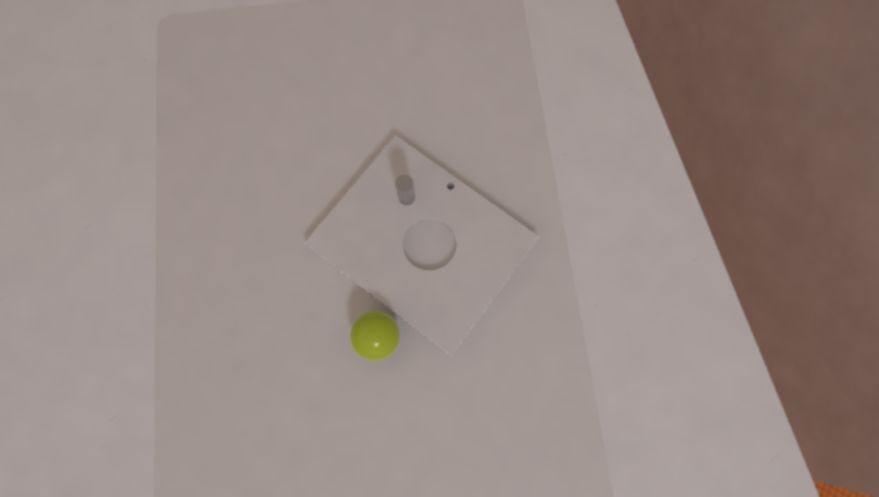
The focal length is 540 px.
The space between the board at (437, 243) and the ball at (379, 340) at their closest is 6 mm.
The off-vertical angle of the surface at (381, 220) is 90 degrees.
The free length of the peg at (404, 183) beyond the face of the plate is 36 mm.
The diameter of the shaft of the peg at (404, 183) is 15 mm.
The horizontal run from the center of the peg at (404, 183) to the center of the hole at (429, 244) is 47 mm.
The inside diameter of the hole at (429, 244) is 46 mm.
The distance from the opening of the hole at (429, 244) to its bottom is 6 mm.
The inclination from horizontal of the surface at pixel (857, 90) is 90 degrees.
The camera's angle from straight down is 14 degrees.
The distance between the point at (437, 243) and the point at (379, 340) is 102 mm.
